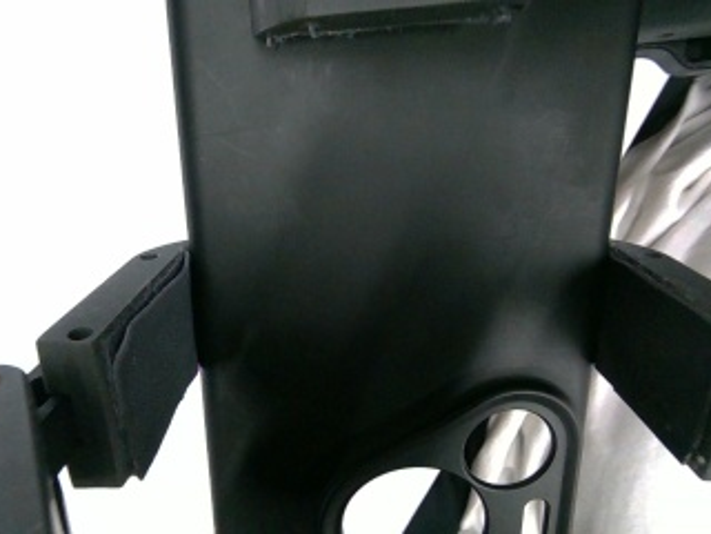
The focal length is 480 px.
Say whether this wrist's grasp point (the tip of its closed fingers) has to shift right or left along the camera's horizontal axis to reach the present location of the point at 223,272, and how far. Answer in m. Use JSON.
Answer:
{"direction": "left", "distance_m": 0.034}

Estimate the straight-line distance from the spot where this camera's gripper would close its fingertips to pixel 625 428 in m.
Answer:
0.22

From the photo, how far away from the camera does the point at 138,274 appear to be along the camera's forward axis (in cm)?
7.7

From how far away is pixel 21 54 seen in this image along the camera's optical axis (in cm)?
14.7

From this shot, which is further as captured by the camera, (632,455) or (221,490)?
(632,455)

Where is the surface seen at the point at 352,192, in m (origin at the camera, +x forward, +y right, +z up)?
(0.077, -0.001, 0.012)

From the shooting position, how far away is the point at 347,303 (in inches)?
3.20

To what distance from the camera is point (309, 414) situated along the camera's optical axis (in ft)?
0.28

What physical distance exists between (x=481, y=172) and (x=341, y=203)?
0.90 inches

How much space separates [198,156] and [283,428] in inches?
1.94

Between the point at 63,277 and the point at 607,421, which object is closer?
the point at 63,277

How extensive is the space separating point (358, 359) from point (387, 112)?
41 mm

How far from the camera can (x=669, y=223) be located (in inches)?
10.67

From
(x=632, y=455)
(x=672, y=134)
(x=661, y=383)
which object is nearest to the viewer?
(x=661, y=383)

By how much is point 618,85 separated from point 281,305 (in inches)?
2.54

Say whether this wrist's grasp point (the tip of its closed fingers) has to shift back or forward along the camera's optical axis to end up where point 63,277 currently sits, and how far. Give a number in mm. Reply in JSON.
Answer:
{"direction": "forward", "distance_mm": 56}

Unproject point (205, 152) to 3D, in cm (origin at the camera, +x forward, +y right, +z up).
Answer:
(7.5, -2.3, 1.8)

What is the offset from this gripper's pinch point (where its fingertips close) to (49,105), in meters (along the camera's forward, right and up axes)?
(0.041, -0.108, 0.053)

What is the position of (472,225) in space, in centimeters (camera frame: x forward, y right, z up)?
(7.9, 1.9, 0.7)

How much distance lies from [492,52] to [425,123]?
14 mm

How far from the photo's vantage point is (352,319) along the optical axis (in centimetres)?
8.2

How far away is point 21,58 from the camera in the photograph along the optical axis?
14.7cm

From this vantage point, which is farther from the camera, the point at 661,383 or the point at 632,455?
the point at 632,455

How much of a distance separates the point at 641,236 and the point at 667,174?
0.132 feet

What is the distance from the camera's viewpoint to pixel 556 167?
0.08 metres

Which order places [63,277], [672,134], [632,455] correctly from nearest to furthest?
[63,277] < [632,455] < [672,134]

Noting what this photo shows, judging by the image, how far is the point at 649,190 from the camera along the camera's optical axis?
28.1cm
